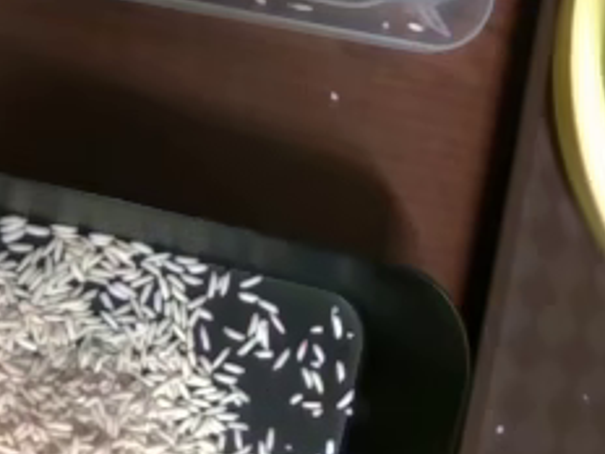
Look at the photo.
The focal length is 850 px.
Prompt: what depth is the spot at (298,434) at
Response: about 23.9 centimeters

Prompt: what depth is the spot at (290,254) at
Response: about 22.5 centimeters

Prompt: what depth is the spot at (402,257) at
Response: about 25.2 centimeters

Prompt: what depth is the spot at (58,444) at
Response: about 20.9 centimeters

